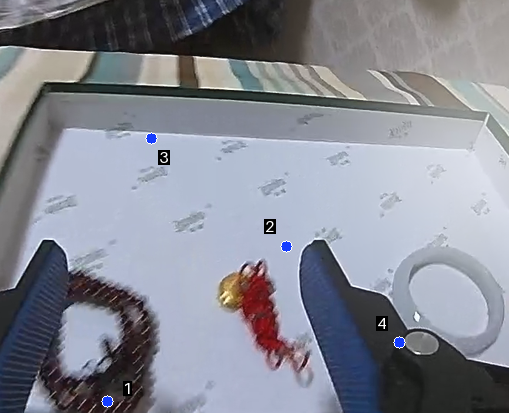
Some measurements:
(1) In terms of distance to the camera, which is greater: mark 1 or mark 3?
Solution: mark 3
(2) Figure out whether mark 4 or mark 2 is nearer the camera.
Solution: mark 4
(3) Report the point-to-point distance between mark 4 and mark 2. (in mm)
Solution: 177
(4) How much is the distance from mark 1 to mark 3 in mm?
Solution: 181
